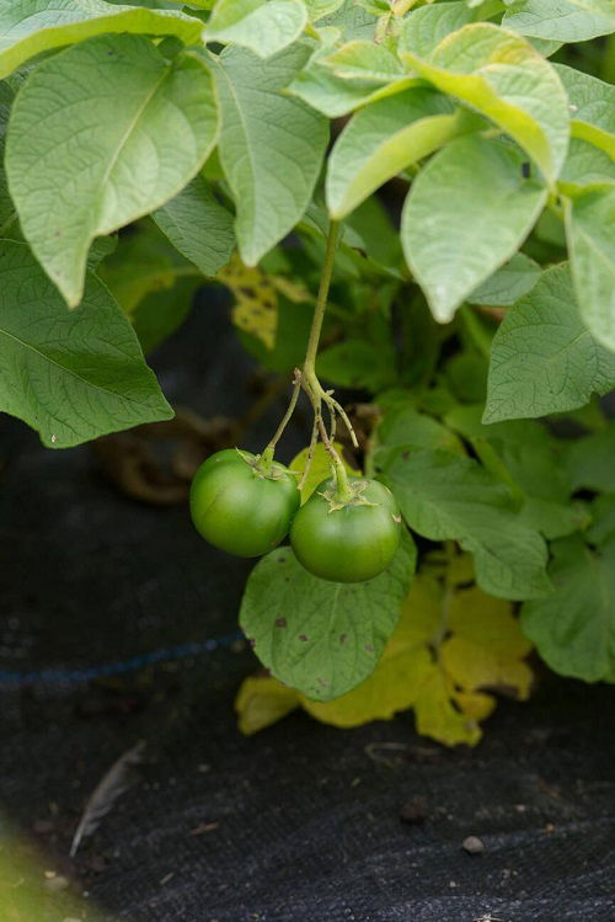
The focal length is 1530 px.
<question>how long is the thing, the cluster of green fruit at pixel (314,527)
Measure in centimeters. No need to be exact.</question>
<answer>It measures roughly 5 cm.</answer>
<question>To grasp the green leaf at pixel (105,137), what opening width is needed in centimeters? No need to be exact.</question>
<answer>I'd say 5 cm.</answer>
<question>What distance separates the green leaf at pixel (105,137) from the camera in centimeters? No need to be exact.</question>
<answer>Estimated at 30 cm.</answer>
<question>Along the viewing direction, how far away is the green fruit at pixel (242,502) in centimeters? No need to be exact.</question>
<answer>About 34 cm.</answer>
